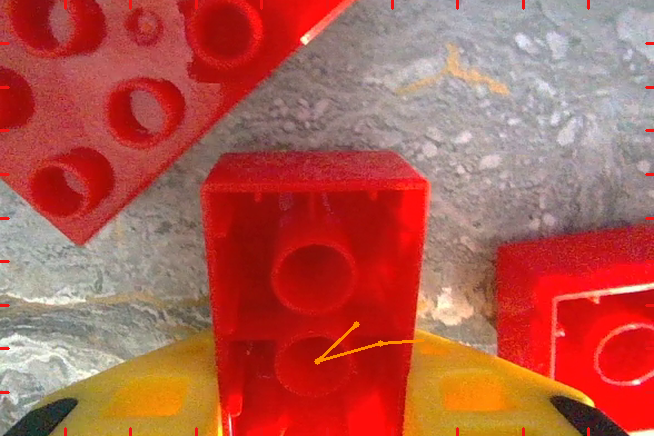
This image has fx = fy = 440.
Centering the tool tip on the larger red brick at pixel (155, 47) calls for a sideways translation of 0.8 in to the left.
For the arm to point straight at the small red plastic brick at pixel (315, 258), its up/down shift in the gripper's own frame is 1.3 in up.
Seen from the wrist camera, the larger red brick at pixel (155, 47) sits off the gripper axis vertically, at 2.5 in up.
